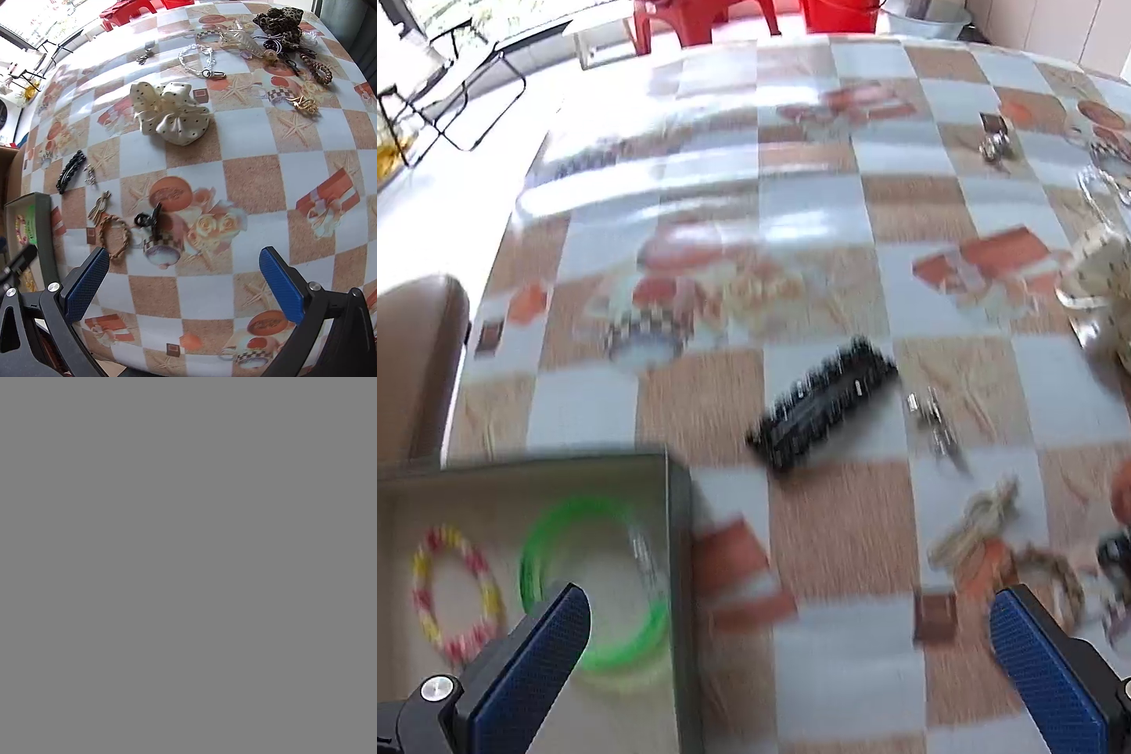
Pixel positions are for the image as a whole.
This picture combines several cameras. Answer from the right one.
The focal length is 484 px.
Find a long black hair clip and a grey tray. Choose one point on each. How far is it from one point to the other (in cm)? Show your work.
Long black hair clip: pixel (823, 401), depth ≈ 22.6 cm
Grey tray: pixel (679, 539), depth ≈ 19.9 cm
Gap in the image plane ≈ 8.7 cm
Depth gap = 22.6 - 19.9 = 2.7 cm
Straight-line distance = √(gap in the image plane² + depth gap²) = √(8.7² + 2.7²) = 9.1 cm
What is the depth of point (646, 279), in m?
0.263
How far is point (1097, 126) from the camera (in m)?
0.287
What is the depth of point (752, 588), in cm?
20.9
